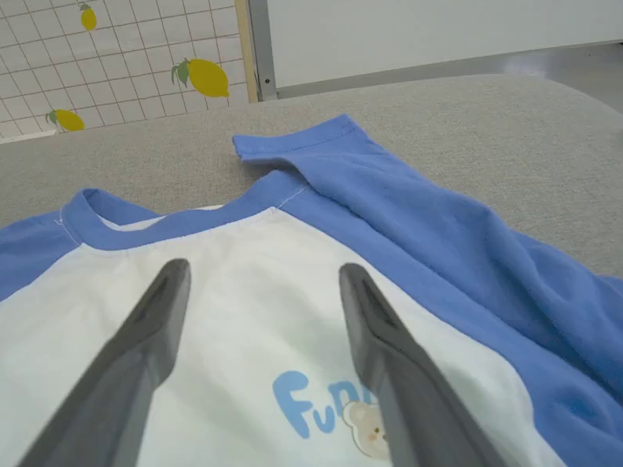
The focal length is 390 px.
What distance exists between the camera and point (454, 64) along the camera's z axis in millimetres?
1136

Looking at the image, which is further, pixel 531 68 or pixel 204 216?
pixel 531 68

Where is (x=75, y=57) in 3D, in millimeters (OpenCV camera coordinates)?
(-487, -369, 740)

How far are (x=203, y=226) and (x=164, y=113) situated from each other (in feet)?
2.44

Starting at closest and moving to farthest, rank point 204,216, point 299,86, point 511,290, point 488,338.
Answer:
point 488,338
point 511,290
point 204,216
point 299,86

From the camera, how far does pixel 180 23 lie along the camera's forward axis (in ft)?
2.44

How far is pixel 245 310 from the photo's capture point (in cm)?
17.9

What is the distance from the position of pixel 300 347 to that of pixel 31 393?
123mm

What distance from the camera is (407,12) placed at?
1012mm

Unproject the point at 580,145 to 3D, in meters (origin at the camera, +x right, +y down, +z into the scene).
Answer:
(0.200, -0.066, 0.319)

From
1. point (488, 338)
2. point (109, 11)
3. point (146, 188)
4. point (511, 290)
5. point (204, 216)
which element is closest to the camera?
point (488, 338)

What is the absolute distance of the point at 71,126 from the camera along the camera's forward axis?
0.83 meters

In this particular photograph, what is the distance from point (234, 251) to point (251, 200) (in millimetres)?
46

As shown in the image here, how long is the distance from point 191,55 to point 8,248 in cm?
69.3

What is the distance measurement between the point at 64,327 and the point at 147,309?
0.13m

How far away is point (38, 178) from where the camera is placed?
0.954 ft

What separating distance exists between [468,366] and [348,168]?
0.430ft

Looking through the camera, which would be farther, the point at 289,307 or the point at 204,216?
the point at 204,216

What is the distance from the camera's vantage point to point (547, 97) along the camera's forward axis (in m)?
0.38

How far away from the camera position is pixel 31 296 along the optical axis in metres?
0.19

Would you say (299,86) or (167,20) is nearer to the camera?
(167,20)

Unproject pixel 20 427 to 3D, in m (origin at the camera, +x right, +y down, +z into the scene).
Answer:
(-0.122, 0.083, 0.145)

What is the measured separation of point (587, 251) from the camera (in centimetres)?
23.8
